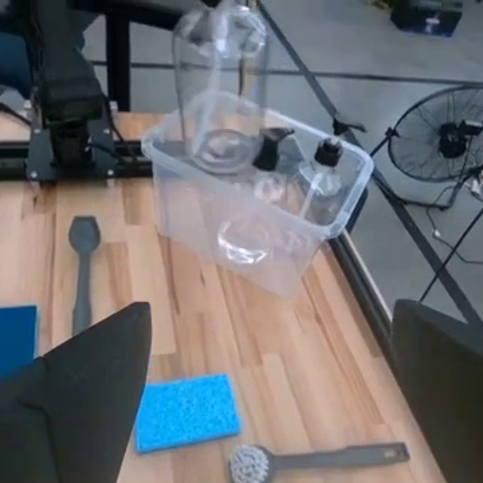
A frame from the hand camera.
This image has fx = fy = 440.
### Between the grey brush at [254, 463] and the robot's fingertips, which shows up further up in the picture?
The robot's fingertips.

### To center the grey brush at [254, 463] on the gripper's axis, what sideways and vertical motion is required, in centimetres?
0.8 centimetres right, then 27.3 centimetres down.

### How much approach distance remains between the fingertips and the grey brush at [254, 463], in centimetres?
20.6 centimetres.

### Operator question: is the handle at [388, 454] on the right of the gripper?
Yes.

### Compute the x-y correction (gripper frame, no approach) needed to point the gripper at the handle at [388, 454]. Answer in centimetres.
15.2 centimetres right, then 31.1 centimetres down.

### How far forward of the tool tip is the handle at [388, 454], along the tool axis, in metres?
0.252 metres.

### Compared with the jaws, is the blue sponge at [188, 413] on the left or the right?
Left.

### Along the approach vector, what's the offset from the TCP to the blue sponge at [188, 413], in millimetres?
252 millimetres.

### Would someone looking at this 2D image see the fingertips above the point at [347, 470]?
Yes.

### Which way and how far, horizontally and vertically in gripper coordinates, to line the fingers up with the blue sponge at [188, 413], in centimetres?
5.7 centimetres left, then 25.7 centimetres down.

